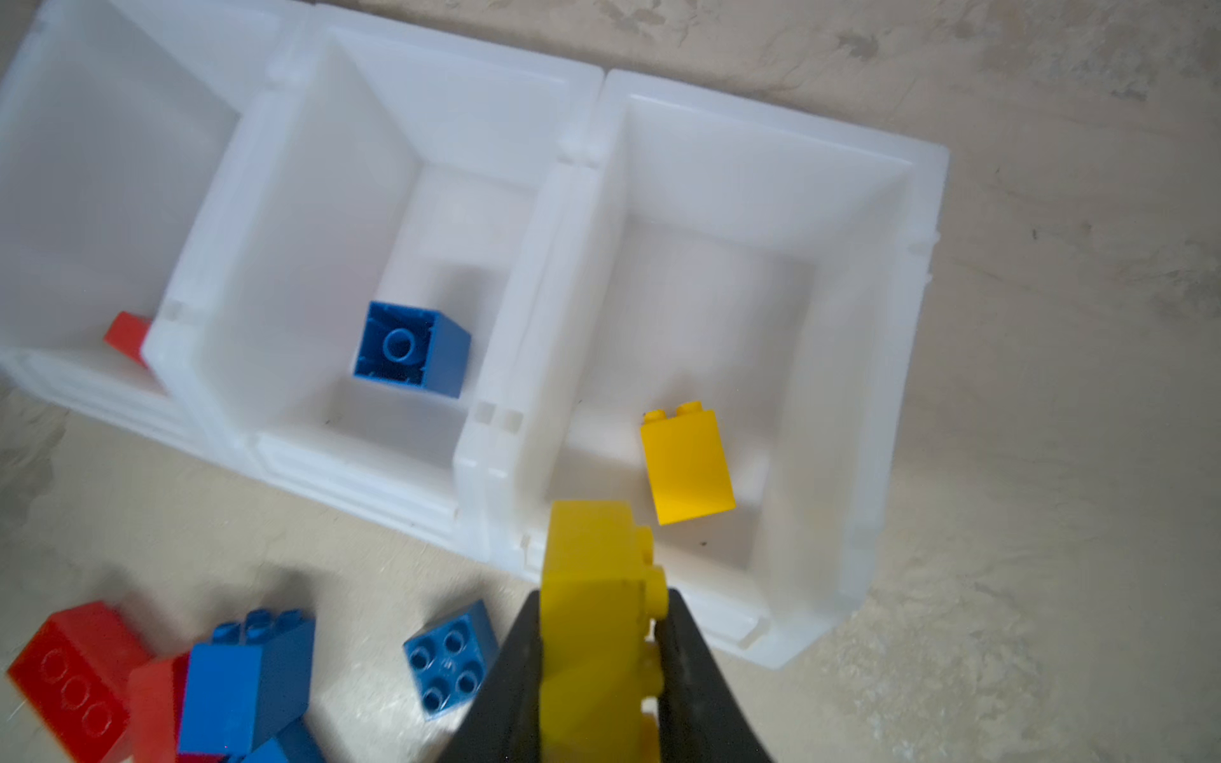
Q: With x counting up from the image's left edge, would assigning the blue lego @ <413, 345>'s x to the square yellow brick @ <684, 454> by mistake give an x that is too small or too large?
a. too small
b. too large
A: a
Q: Knock the square yellow brick @ <684, 454> into the blue brick @ <248, 674>: which way does the blue brick @ <248, 674> go on camera, left or right?
a. right
b. left
A: b
